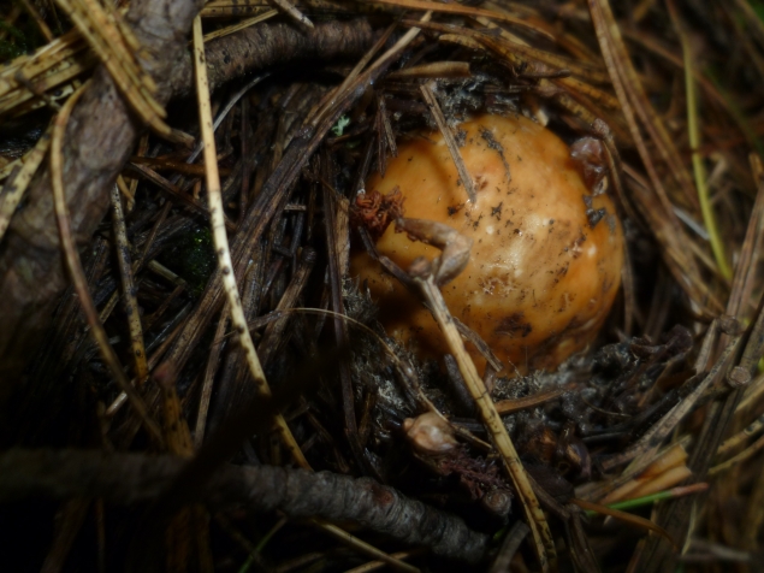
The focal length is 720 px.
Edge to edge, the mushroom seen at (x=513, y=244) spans 4 centimetres.
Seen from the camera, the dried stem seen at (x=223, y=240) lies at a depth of 9 centimetres.
